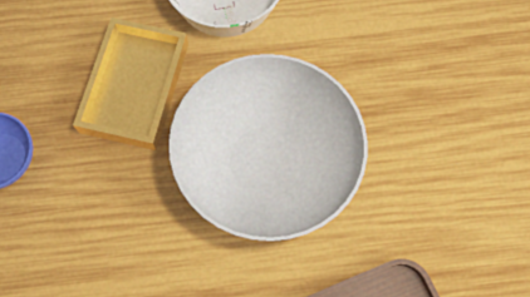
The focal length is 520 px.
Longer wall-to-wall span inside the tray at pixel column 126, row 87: 12.4 centimetres
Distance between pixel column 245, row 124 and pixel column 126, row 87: 14.4 centimetres
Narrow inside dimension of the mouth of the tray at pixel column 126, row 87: 7.7 centimetres
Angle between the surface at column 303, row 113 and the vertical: 53°
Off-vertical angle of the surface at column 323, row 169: 56°
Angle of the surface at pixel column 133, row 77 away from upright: 90°
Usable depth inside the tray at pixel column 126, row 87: 1.7 centimetres
